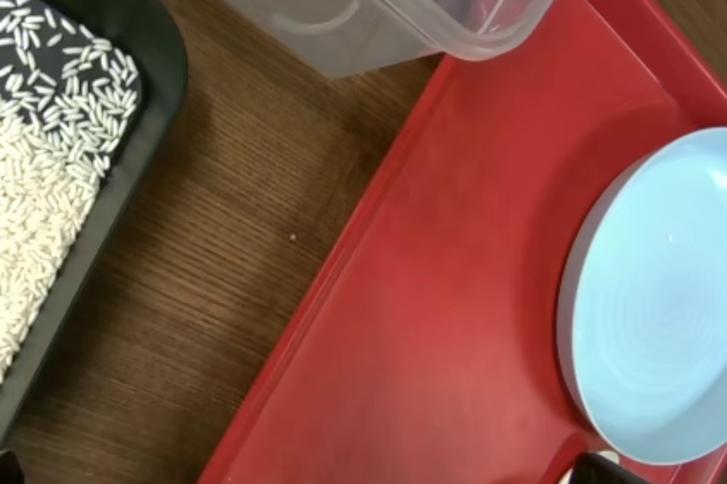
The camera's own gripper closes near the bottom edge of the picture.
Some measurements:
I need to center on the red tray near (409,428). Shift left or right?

Right.

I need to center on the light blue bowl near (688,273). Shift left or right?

Right.

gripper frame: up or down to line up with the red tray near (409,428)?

Down.

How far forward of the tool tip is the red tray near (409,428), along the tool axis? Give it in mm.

142 millimetres.

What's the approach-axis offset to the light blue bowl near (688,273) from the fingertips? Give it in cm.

22.0 centimetres.

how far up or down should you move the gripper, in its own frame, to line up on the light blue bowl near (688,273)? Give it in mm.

Down by 63 millimetres.

